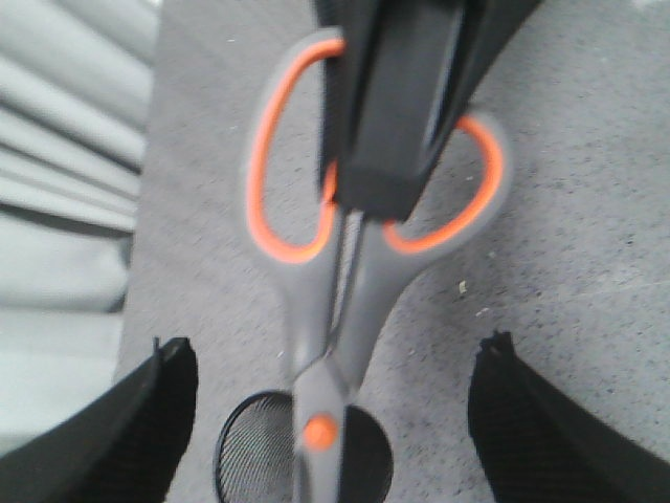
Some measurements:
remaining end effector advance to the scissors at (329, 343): 0.036 metres
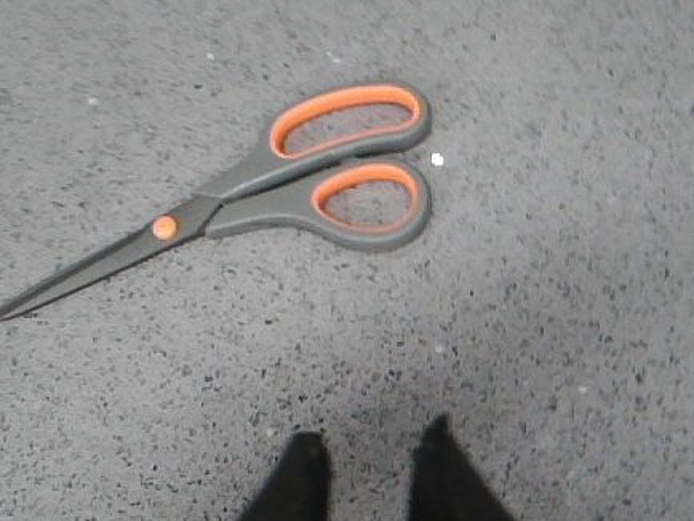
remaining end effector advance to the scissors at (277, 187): 0.227 metres
